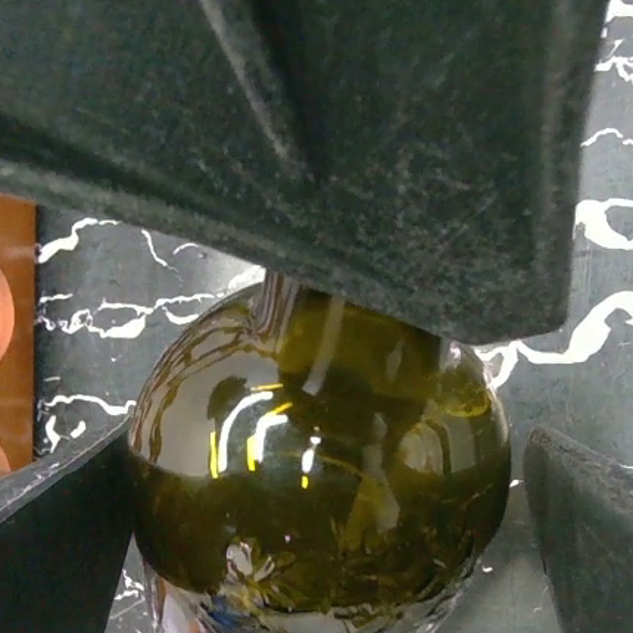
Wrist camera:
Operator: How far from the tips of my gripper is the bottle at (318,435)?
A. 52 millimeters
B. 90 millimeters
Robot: A.
